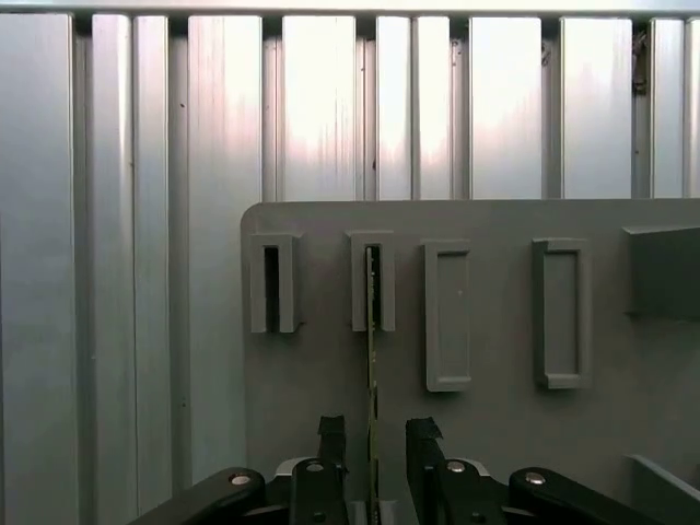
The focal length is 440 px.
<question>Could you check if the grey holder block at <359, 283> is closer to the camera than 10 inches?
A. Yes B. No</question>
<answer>A.</answer>
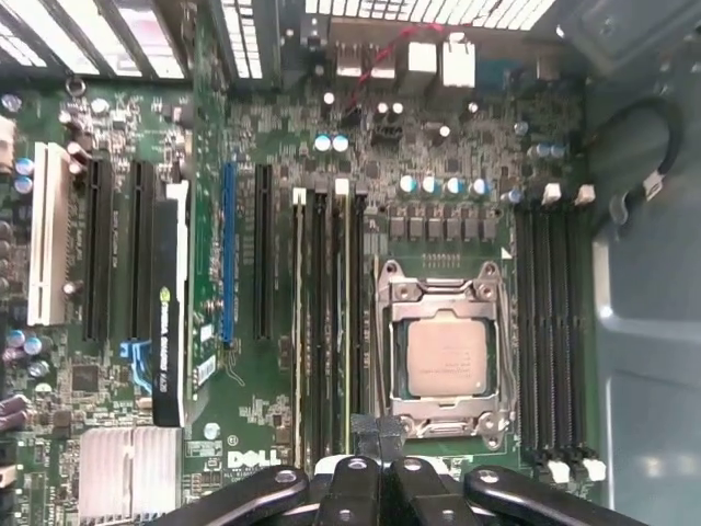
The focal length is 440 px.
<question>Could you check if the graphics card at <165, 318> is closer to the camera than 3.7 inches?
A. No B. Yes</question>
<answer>A.</answer>
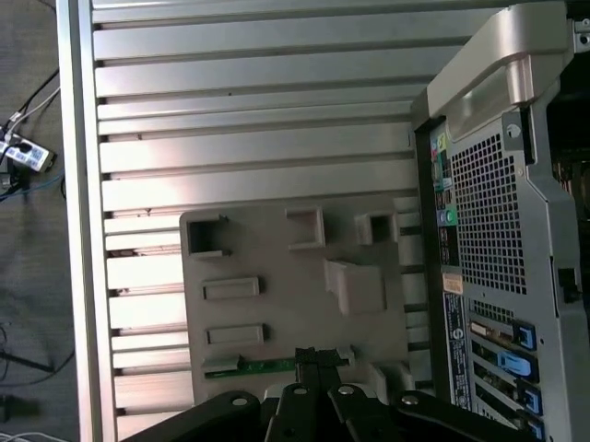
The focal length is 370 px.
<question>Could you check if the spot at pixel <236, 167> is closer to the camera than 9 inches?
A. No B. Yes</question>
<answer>A.</answer>
